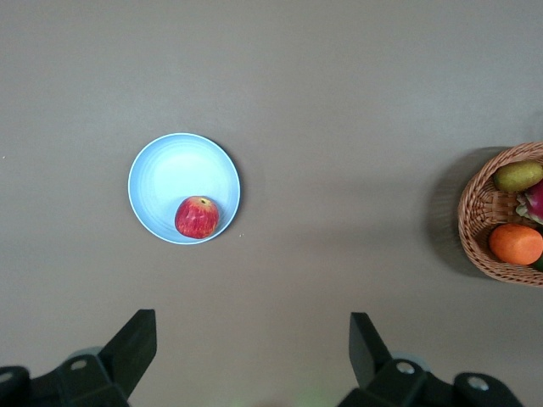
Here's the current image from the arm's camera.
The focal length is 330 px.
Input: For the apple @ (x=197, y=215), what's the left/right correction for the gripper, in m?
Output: 0.118 meters to the left
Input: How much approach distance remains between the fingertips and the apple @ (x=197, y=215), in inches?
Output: 15.2 inches
